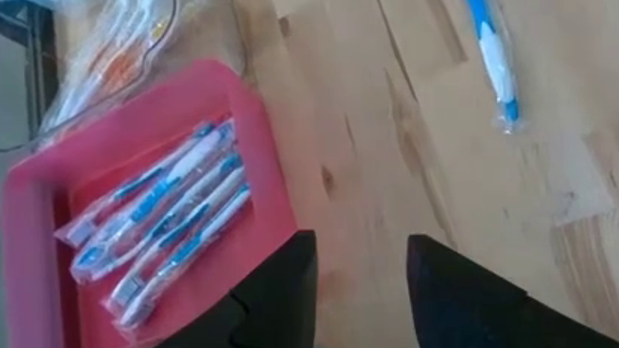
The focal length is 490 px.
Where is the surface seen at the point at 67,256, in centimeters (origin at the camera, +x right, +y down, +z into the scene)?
(-23.0, 7.8, 46.4)

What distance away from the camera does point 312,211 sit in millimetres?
374

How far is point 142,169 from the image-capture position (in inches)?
17.62

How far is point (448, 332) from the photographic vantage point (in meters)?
0.081

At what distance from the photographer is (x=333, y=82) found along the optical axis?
38.8 cm

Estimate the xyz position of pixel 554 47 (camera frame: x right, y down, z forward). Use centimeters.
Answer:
(16.3, -8.4, 31.8)

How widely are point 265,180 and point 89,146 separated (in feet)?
0.611

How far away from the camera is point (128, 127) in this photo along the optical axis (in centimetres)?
41.8

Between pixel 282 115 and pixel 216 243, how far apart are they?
0.119 meters

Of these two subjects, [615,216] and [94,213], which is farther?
[94,213]

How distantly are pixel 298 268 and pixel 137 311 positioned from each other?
367mm

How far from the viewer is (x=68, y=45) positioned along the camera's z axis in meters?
0.543

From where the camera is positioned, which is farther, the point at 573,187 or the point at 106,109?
the point at 106,109

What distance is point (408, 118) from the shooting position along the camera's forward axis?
354 mm

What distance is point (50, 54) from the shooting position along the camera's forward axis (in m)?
0.545

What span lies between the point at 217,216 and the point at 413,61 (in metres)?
0.196

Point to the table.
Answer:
[615,148]

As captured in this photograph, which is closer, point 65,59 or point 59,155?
point 59,155
